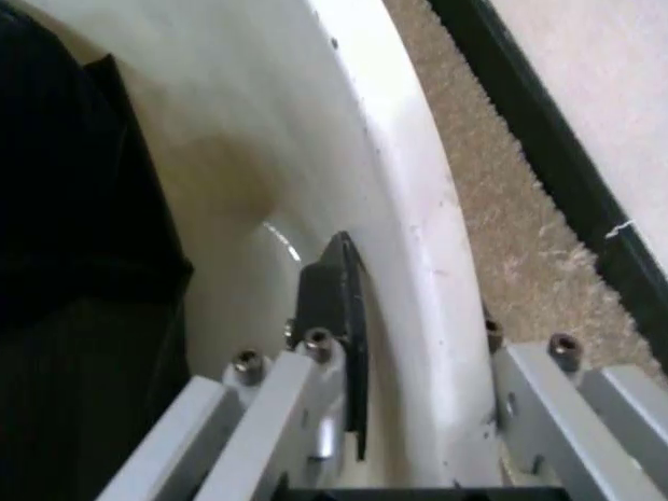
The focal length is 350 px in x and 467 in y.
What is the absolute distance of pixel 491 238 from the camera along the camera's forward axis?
0.321 metres

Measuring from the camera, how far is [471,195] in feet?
1.064

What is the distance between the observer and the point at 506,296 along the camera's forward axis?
1.043ft

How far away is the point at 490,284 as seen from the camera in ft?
1.053

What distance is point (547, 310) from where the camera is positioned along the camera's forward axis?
1.027 ft

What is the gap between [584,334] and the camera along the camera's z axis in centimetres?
30.7

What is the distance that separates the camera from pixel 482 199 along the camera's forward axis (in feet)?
1.058

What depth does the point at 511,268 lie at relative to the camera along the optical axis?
1.044 ft

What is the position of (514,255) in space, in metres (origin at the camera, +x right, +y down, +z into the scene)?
(0.163, 0.004, 0.318)

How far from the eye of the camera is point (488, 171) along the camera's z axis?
12.68 inches
